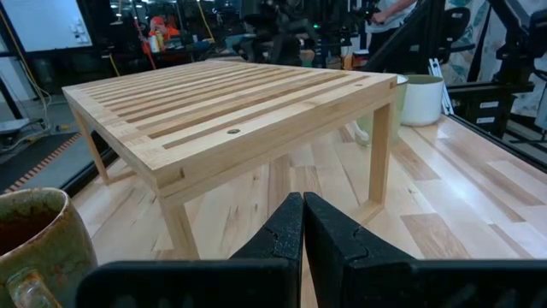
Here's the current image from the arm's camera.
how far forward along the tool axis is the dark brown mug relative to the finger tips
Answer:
about 62 millimetres
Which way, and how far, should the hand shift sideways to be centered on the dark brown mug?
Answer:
left 173 millimetres
